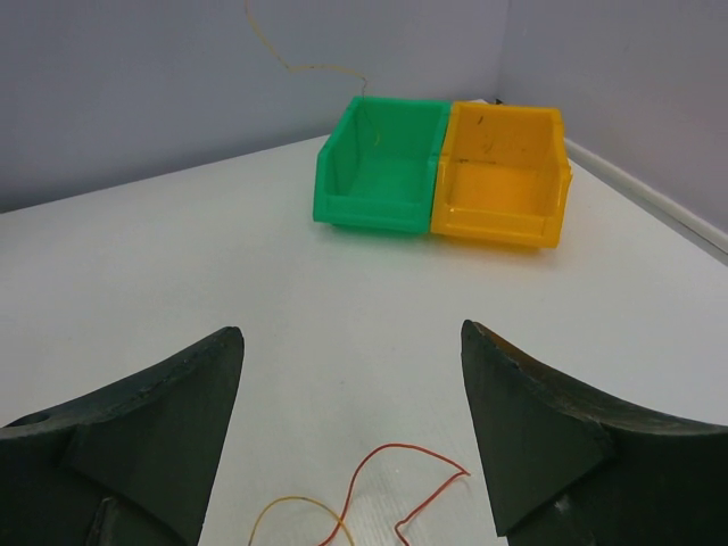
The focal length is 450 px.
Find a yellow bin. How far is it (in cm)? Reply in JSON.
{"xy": [504, 171], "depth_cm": 55.2}
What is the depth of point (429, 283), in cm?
42.7
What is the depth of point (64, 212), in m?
0.546
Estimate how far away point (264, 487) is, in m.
0.297
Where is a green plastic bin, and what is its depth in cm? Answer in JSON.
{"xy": [378, 159], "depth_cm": 58.0}
